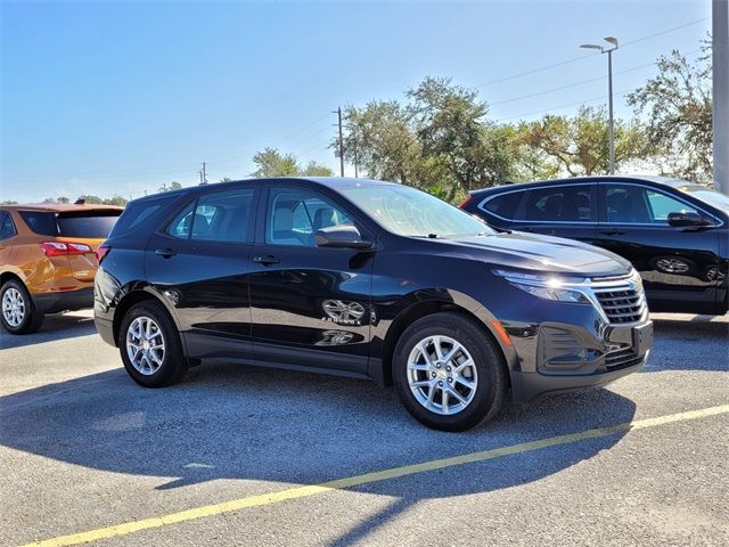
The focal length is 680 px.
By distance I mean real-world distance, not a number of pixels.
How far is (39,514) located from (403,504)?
1.86 metres

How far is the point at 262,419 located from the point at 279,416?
0.42 feet

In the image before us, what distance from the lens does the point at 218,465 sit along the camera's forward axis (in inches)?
157

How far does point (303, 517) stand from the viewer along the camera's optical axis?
3283 millimetres

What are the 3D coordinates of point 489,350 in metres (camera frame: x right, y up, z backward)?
(0.77, -0.47, -4.20)

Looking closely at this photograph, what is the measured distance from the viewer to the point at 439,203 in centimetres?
572

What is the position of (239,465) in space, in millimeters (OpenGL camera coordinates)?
(-728, -1120, -3986)

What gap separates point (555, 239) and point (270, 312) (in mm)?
2194

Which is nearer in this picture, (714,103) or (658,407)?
(658,407)

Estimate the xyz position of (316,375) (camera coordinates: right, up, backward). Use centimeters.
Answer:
(-43, -90, -602)

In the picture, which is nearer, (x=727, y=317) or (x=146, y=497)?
(x=146, y=497)

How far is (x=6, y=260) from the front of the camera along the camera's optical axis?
30.3 ft

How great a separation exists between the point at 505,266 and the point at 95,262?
21.6 feet

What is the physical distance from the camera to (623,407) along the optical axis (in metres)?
4.74

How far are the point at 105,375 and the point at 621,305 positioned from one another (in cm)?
469

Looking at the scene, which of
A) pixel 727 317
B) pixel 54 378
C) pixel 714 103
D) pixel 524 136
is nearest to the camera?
pixel 54 378

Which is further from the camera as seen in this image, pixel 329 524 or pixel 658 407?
pixel 658 407

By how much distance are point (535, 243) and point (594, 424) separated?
1.29 m

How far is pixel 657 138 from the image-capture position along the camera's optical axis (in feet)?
105

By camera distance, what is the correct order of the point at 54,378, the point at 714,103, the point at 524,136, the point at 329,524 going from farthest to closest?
the point at 524,136 > the point at 714,103 > the point at 54,378 > the point at 329,524

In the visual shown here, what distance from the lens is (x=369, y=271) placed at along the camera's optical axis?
461 centimetres

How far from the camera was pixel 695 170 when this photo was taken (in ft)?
106

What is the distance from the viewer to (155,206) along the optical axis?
240 inches
